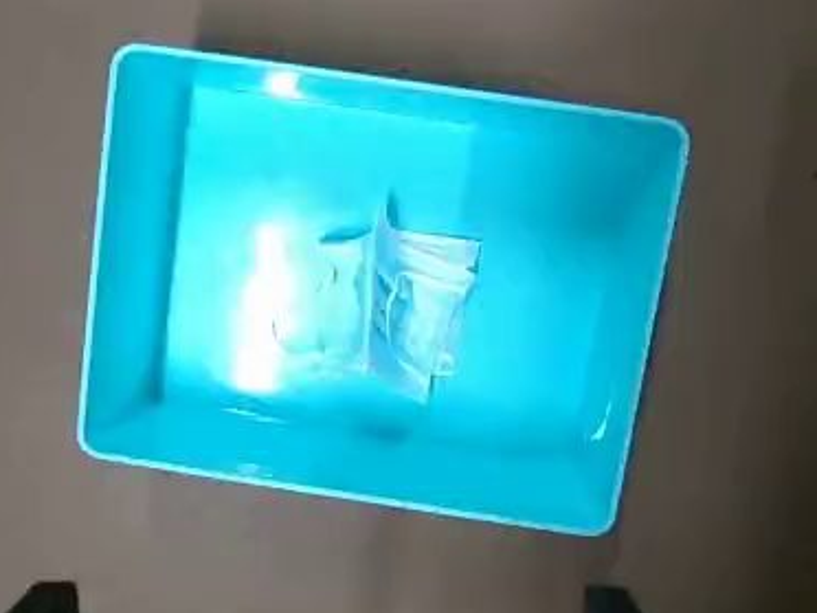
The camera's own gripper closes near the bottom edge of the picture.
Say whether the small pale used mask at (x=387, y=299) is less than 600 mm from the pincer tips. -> Yes.
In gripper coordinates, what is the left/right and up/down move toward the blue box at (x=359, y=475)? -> Shift 1 cm to the left and 9 cm down.
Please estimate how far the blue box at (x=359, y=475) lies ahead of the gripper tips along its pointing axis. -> 36 cm in the pointing direction.
